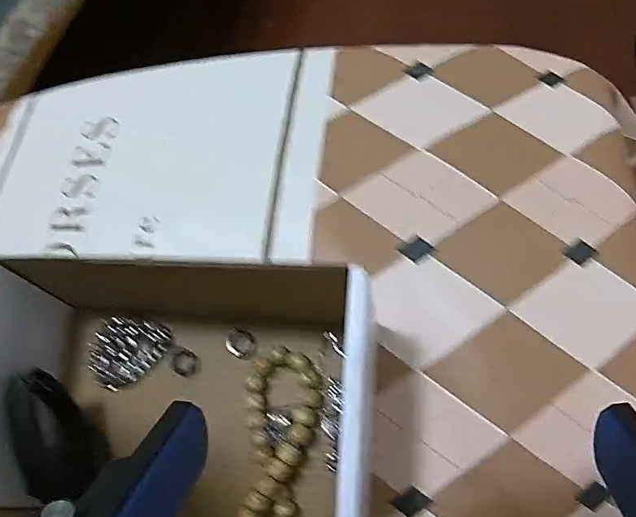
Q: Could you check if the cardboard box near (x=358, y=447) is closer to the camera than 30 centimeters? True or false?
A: true
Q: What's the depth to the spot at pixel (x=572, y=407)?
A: roughly 19.7 centimeters
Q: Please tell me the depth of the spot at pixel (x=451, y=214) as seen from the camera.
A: roughly 24.5 centimeters
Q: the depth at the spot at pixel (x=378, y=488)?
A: roughly 20.0 centimeters
